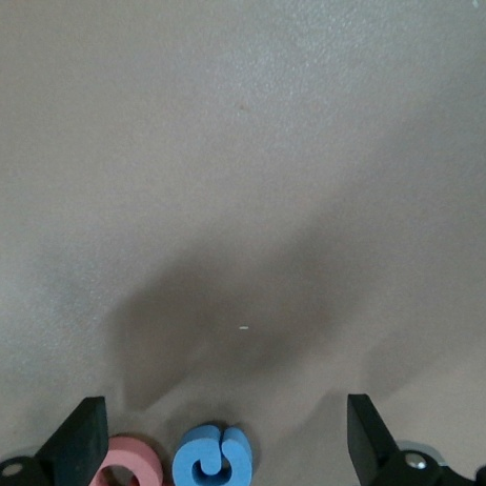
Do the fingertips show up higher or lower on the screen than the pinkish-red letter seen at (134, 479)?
higher

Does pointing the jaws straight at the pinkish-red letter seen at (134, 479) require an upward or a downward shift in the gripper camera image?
down

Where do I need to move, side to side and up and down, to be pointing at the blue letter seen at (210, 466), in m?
left 0.006 / down 0.024

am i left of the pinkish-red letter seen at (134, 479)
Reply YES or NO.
NO

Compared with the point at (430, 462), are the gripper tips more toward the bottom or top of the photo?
top

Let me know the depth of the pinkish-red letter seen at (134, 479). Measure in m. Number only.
0.166

